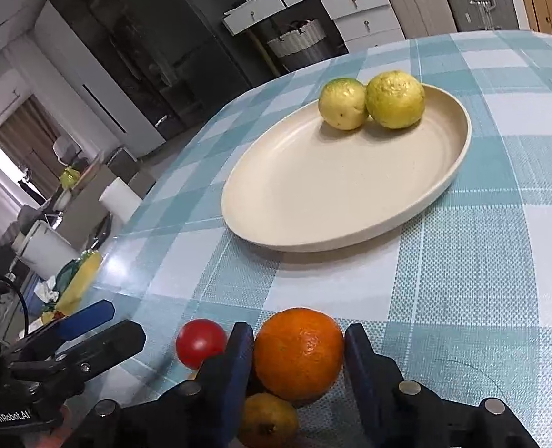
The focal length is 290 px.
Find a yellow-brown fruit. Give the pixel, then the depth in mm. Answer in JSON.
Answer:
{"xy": [268, 421], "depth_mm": 97}

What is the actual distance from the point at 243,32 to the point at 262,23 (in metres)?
0.212

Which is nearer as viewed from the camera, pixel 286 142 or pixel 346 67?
pixel 286 142

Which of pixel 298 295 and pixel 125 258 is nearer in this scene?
pixel 298 295

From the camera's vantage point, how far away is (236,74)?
5.925 feet

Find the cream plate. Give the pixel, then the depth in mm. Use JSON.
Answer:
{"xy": [323, 190], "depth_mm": 213}

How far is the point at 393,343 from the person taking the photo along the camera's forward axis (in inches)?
4.54

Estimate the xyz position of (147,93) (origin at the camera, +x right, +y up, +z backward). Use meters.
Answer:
(-1.211, 1.251, -2.370)

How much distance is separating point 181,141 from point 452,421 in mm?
2911

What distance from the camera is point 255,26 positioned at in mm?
1640

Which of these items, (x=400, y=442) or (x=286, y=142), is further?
(x=286, y=142)

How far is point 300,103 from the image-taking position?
38.1 cm

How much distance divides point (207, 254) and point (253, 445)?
16.9 centimetres

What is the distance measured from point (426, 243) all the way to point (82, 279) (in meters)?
0.624

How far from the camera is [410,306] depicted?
4.84 inches

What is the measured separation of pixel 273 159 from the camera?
0.277m

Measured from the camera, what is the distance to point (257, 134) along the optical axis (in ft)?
1.222

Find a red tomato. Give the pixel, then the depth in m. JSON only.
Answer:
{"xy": [201, 342], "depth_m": 0.146}

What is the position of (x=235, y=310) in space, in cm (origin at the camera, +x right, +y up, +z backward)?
(-2.7, -5.5, -18.2)

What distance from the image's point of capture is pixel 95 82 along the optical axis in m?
2.350
